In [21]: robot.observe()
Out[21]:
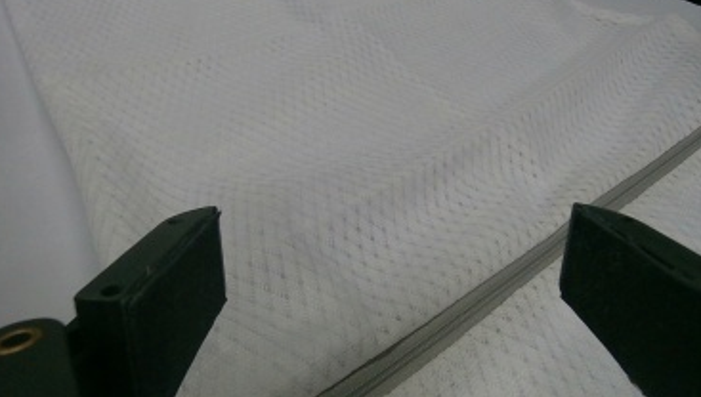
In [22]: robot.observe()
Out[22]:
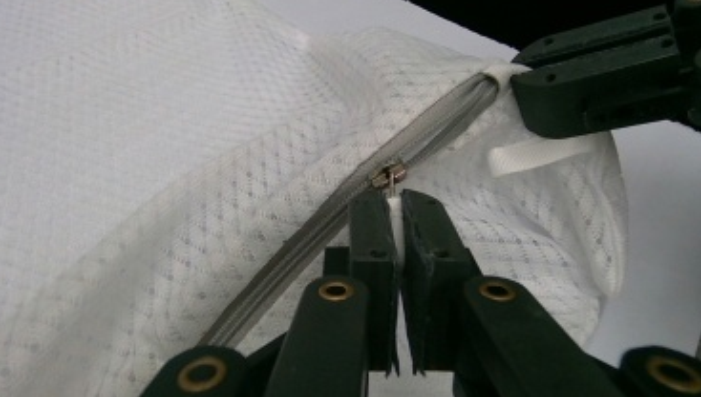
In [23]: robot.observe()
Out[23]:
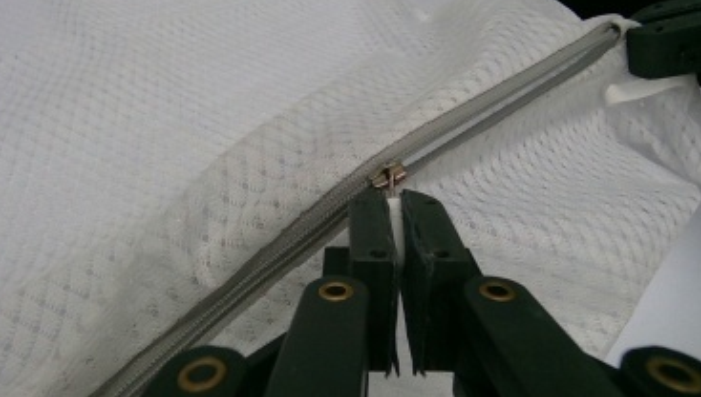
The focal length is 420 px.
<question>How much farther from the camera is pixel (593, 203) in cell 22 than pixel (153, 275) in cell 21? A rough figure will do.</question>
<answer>3 in</answer>
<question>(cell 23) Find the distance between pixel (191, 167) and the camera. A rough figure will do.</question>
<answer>About 7 in</answer>
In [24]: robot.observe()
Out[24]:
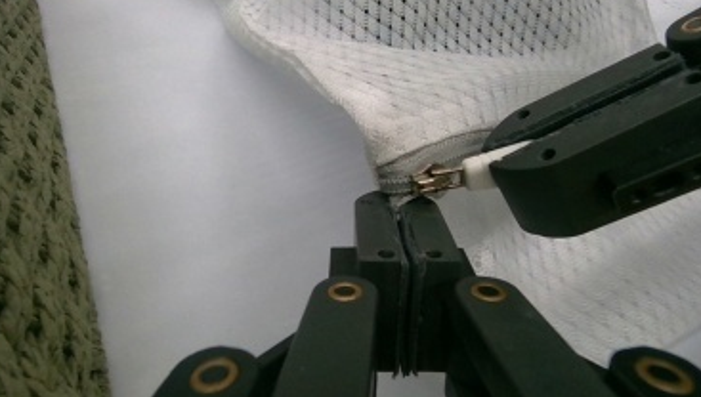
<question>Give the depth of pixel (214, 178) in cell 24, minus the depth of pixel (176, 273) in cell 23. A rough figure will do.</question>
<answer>3 in</answer>
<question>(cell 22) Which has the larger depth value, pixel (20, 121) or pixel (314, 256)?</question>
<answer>Pixel (20, 121)</answer>
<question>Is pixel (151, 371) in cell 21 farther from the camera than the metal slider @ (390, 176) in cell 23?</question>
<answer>No</answer>
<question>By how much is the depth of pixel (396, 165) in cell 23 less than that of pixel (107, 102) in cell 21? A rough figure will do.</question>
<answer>4 in</answer>
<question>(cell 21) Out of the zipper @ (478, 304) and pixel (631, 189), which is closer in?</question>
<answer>The zipper @ (478, 304)</answer>
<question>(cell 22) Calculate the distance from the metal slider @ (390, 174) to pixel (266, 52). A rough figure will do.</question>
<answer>About 6 in</answer>
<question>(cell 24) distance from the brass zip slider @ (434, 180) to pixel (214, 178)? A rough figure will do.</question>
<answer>About 5 in</answer>
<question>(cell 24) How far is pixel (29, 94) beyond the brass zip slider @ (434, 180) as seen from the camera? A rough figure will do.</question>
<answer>About 3 in</answer>
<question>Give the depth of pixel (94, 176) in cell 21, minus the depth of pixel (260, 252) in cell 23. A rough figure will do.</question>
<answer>3 in</answer>
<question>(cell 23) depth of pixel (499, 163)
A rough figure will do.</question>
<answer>About 7 in</answer>
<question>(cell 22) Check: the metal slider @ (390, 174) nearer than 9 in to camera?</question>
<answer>Yes</answer>
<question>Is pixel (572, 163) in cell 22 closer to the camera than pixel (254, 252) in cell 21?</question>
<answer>Yes</answer>
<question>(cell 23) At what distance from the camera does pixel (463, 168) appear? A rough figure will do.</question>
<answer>About 6 in</answer>
